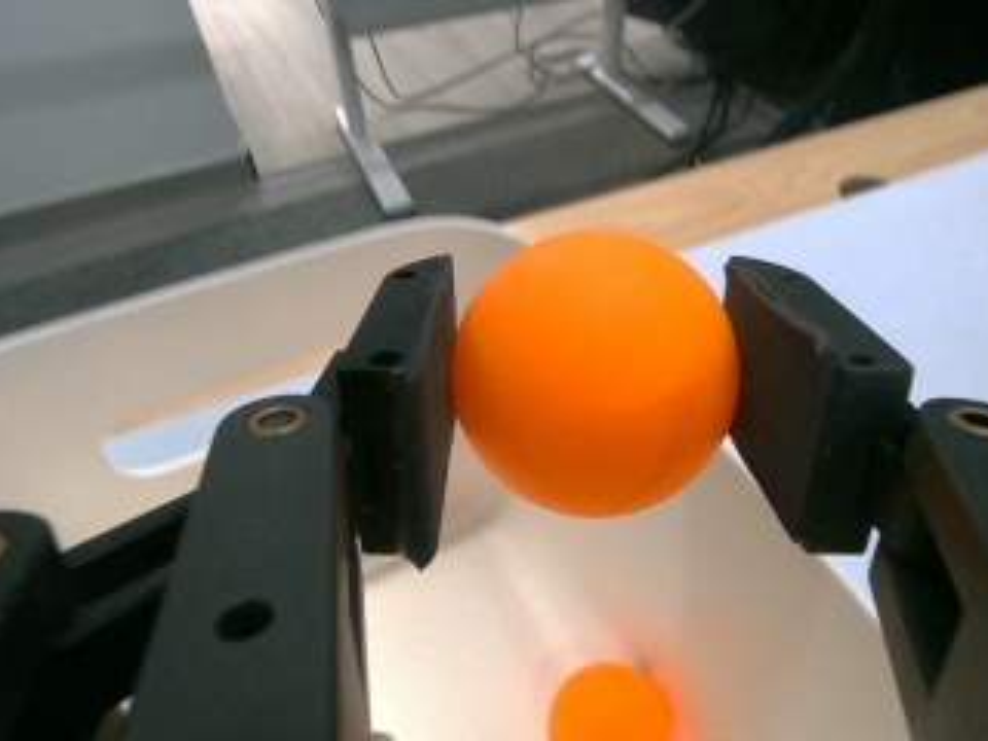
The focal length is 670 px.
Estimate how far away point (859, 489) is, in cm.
8.5
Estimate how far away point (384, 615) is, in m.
0.266
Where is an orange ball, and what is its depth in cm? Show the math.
Pixel: (612, 705)
Edges: (554, 702), (668, 702)
Size in pixels = 668 − 554 = 114 px
True size ≈ 4.0 cm
Depth = focal length × true size / size in pixels = 670 × 4.0 / 114 = 23.5 cm
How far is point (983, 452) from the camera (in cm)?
7.0
